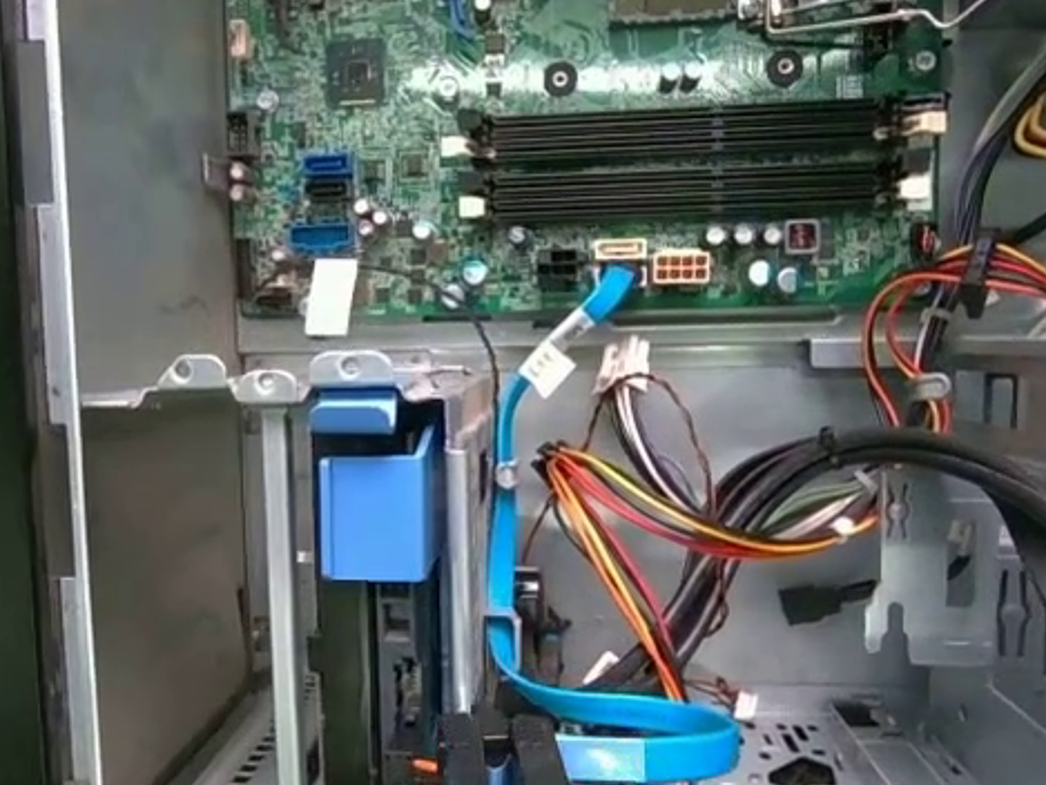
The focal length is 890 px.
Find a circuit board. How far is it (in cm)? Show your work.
Position in the image: (507, 83)
Endpoints: (230, 92), (940, 92)
Apparent span = 940 - 230 = 710 px
Real span ~ 24.3 cm
Depth = focal length * real span / apparent span = 890 * 24.3 / 710 = 30.5 cm
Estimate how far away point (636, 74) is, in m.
0.30
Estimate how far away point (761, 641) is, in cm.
32.8
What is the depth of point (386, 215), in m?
0.31
